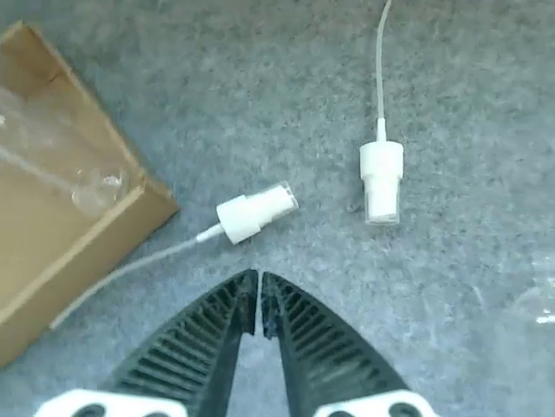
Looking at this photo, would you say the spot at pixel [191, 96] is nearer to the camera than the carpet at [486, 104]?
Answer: no
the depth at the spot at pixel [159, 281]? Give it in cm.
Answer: Around 22.4cm.
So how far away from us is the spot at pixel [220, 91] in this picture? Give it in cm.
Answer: Maybe 25.0cm.
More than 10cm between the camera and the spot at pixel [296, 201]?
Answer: yes
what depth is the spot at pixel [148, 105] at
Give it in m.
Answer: Depth: 0.258m.
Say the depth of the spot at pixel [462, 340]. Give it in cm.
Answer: Roughly 18.7cm.
